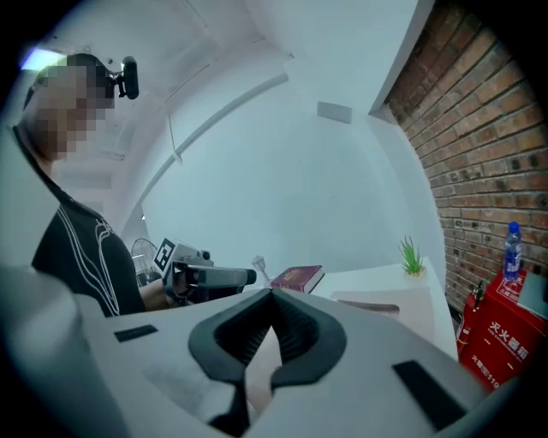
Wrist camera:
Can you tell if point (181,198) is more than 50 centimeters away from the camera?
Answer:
yes
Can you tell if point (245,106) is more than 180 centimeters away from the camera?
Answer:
no
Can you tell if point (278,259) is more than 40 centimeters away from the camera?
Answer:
yes
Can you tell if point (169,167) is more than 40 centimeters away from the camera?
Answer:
yes
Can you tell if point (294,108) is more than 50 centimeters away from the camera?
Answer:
yes
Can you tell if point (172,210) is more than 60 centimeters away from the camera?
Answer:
yes
